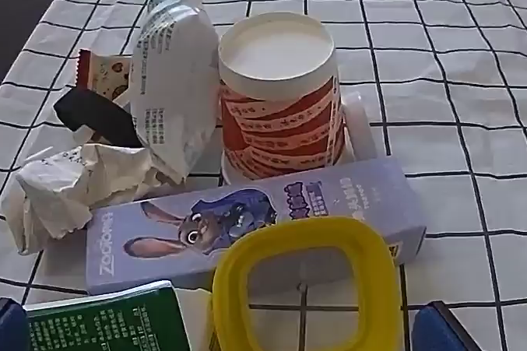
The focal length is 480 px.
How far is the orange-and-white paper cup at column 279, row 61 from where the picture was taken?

Around 199 mm

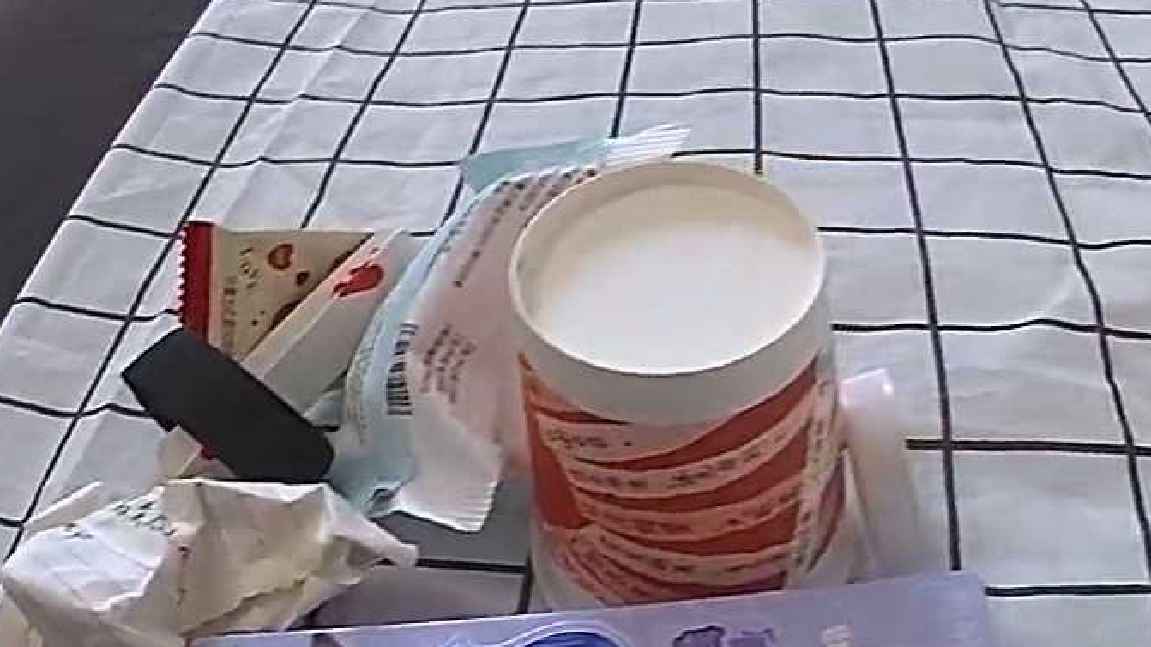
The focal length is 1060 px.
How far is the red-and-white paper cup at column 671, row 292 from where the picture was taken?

Around 163 mm

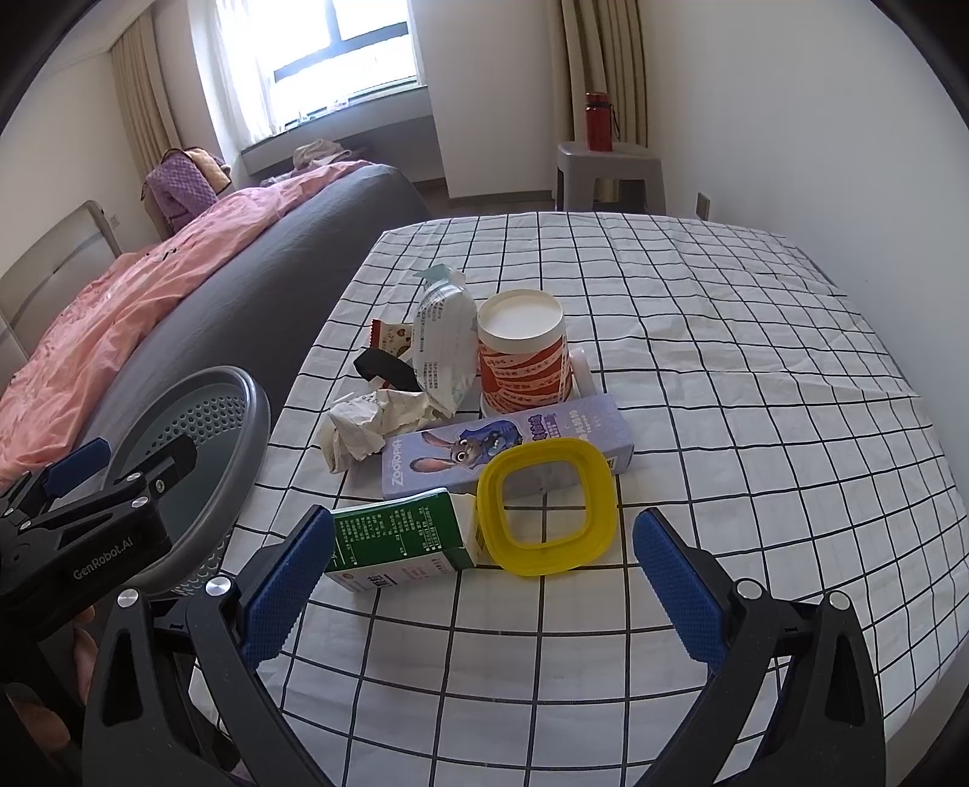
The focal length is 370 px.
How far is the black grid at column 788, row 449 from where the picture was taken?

Around 210 mm

